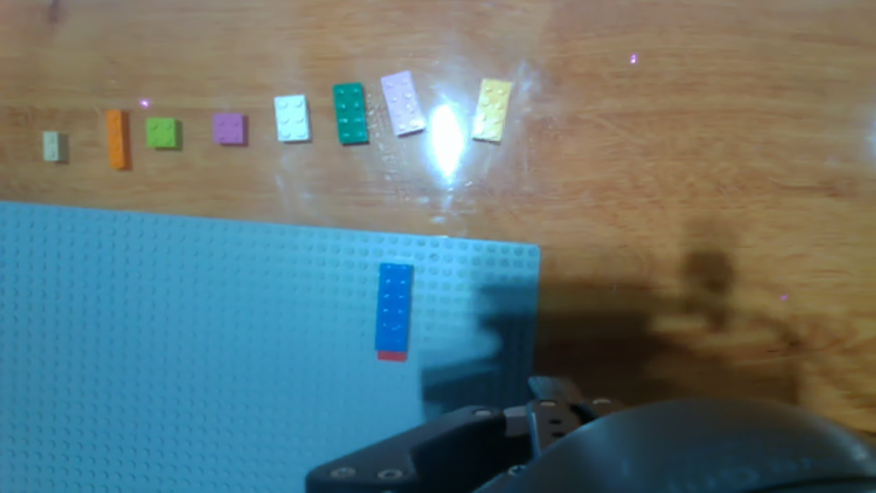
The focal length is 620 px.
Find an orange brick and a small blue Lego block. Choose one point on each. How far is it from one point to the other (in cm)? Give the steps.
Orange brick: at (117, 117), depth ≈ 34.3 cm
Small blue Lego block: at (397, 273), depth ≈ 34.9 cm
Gap in the image plane ≈ 17.6 cm
Depth gap = 34.9 - 34.3 = 0.6 cm
Total distance = √(gap in the image plane² + depth gap²) = √(17.6² + 0.6²) = 17.6 cm
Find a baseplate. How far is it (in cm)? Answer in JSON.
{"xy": [196, 381], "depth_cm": 35.8}
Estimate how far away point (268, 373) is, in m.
0.356
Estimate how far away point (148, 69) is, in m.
0.350
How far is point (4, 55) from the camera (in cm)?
35.1
